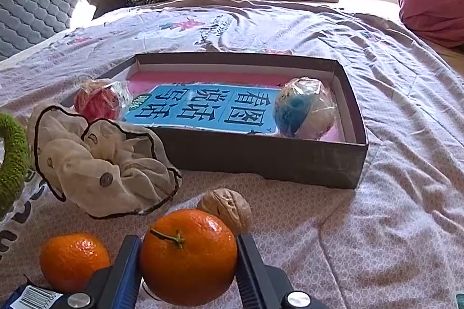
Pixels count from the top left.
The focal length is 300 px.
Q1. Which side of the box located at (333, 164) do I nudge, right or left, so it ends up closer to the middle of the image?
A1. right

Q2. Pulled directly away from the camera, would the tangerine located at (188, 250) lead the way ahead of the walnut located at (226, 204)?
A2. no

